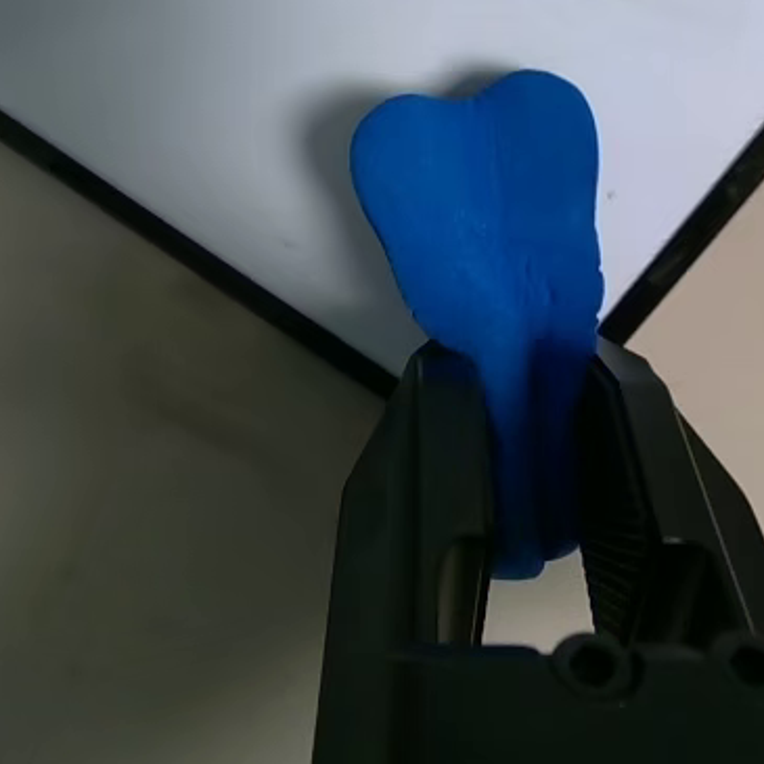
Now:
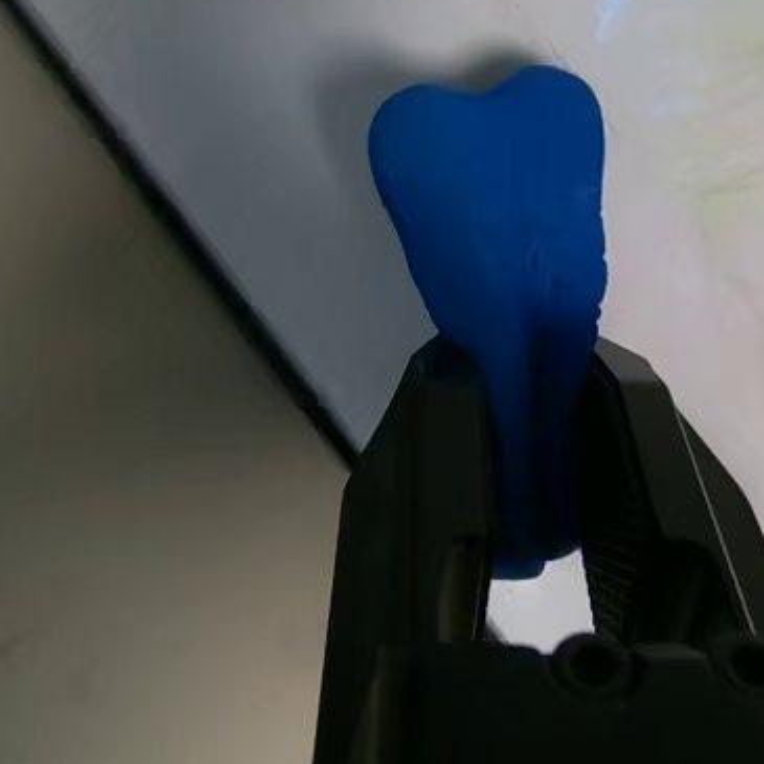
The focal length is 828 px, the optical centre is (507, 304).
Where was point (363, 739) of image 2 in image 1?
on the gripper
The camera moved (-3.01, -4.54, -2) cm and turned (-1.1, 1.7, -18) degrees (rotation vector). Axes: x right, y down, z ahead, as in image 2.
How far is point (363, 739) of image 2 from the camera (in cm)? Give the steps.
Match in image 1: it moves with the camera, so can't triangulate
Estimated depth ~ 6.3 cm
